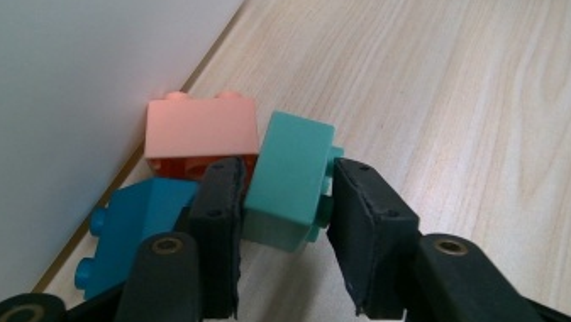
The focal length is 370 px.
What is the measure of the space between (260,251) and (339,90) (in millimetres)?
75

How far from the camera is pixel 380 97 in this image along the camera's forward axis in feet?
0.515

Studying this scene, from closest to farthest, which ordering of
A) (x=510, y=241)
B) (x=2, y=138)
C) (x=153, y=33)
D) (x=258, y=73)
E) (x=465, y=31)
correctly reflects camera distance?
(x=2, y=138) < (x=153, y=33) < (x=510, y=241) < (x=258, y=73) < (x=465, y=31)

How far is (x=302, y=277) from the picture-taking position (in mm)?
121

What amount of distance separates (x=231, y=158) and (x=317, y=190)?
2.5 cm

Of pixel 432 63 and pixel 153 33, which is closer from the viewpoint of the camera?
pixel 153 33

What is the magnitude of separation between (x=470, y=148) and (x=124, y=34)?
0.428 ft

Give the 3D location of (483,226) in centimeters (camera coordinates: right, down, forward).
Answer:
(7.0, 2.3, 13.6)

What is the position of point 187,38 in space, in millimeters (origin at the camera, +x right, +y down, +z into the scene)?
(-34, -42, 126)

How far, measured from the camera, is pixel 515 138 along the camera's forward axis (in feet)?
0.507

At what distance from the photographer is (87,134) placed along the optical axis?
0.097 m

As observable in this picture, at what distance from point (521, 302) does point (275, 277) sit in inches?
2.96

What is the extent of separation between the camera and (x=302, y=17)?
0.569 ft

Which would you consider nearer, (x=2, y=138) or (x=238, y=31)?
(x=2, y=138)

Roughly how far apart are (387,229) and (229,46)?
11.7 cm

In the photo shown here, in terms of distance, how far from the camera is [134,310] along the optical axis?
0.052 metres

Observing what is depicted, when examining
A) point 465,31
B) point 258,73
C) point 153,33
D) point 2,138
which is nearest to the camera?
point 2,138

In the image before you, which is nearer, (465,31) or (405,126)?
(405,126)

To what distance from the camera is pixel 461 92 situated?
0.162m

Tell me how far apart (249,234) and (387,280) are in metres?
0.047

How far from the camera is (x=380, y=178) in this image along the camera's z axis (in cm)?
9.1

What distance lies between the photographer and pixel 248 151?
0.099 metres

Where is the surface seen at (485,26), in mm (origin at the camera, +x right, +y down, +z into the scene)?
(94, -63, 182)
